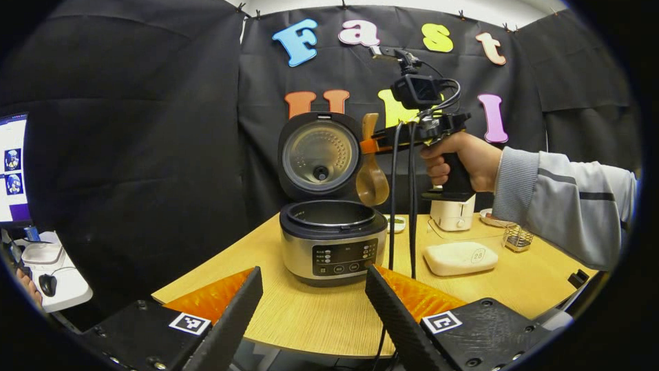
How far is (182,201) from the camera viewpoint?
2.480 ft

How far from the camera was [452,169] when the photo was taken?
29.6cm

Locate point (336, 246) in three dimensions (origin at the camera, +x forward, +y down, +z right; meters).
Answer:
(0.383, 0.125, 0.013)

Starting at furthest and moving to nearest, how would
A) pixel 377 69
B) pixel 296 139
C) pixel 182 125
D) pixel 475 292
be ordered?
pixel 377 69
pixel 182 125
pixel 296 139
pixel 475 292

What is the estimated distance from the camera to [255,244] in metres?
0.595

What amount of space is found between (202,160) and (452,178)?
2.999 feet

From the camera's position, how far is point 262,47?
3.053ft

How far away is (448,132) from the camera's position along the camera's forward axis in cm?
26.8

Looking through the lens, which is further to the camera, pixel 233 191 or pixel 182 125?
pixel 233 191

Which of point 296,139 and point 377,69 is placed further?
point 377,69

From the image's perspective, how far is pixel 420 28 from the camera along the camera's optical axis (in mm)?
817

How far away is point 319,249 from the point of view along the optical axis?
38.0cm

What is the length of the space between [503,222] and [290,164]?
813 mm

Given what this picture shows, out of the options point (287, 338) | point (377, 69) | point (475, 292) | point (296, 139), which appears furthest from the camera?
point (377, 69)

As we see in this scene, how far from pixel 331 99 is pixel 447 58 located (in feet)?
2.259

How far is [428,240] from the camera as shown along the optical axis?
24.73 inches

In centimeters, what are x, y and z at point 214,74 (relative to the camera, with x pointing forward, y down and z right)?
(79.5, -58.2, -53.2)

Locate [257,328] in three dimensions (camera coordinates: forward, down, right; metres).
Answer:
(0.266, 0.261, -0.110)

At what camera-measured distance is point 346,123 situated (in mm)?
510

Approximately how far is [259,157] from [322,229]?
0.748 metres

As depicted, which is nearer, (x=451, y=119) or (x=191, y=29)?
(x=451, y=119)

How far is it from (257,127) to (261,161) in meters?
0.189

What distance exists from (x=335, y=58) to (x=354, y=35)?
195 mm
